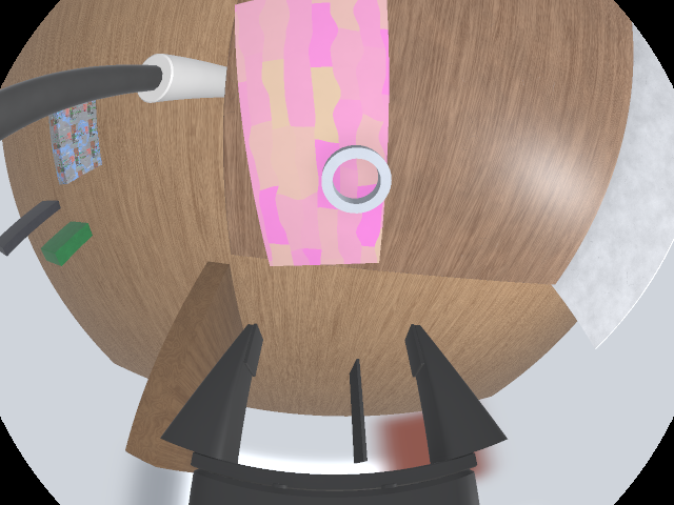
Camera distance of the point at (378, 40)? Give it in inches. 9.3 in.
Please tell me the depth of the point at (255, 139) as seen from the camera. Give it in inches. 12.8 in.
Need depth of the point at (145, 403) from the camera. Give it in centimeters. 61.9 cm.
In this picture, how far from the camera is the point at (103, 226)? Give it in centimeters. 122.4 cm.
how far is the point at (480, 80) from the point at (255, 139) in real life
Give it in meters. 0.387 m.
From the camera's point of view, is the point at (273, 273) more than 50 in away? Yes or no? Yes.
